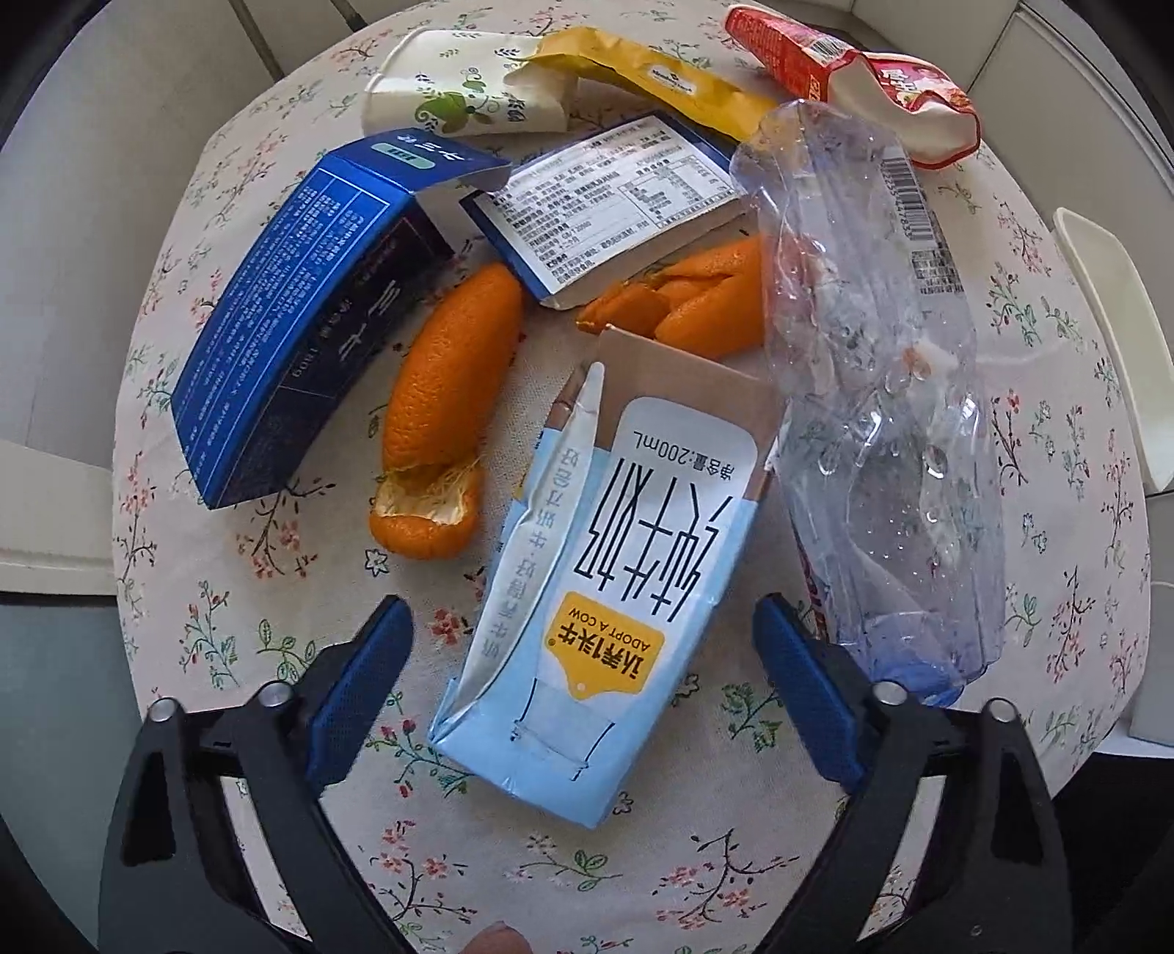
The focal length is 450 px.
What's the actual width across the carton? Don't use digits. Fifty-one millimetres
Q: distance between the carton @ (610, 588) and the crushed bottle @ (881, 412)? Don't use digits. Seventy-nine millimetres
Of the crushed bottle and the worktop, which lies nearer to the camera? The crushed bottle
